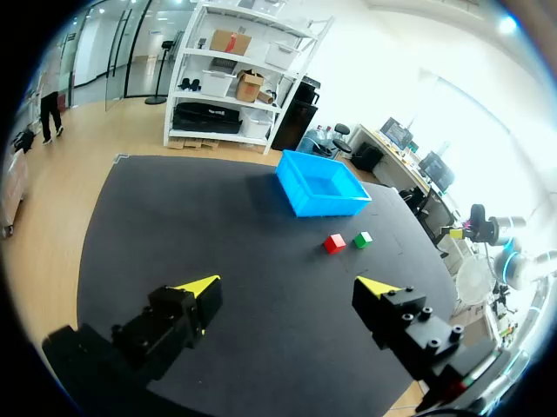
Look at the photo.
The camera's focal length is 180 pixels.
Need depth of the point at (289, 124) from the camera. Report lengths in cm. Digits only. 193.8
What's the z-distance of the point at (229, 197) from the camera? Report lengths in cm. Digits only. 36.3
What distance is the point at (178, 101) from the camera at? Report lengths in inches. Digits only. 53.9
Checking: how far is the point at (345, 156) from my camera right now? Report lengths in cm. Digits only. 290.8
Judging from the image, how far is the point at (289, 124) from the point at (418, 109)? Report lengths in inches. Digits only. 107.0
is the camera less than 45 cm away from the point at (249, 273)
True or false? True
